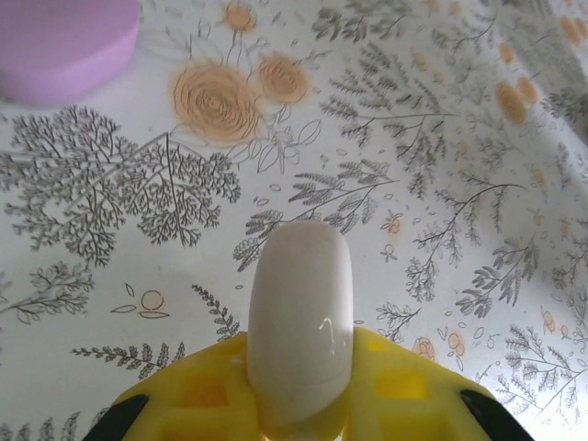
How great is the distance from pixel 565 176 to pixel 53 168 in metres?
0.377

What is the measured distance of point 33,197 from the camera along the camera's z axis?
0.395 feet

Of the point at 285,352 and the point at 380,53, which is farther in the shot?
the point at 380,53

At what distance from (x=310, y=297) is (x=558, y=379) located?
0.848ft

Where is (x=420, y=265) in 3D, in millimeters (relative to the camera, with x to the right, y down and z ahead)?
(69, 25, 200)

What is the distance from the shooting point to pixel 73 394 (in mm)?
112

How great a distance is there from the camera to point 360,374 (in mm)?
64

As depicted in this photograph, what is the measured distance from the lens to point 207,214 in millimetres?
149

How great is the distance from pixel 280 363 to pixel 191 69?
0.475 feet

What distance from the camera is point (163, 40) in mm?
159

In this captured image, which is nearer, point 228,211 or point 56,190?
point 56,190

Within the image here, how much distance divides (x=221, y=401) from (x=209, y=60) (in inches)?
5.98

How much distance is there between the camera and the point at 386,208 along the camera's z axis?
19.9 centimetres

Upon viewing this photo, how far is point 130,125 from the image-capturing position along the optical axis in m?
0.142

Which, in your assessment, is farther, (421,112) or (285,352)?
(421,112)

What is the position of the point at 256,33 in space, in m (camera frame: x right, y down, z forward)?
(-0.021, -0.098, 0.186)

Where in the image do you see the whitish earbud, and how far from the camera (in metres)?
(301, 322), 0.062 metres

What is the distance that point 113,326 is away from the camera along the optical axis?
0.401 feet
